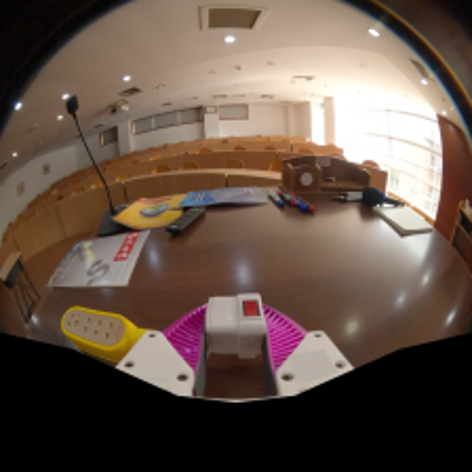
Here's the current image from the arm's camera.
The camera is 204 mm above the table.
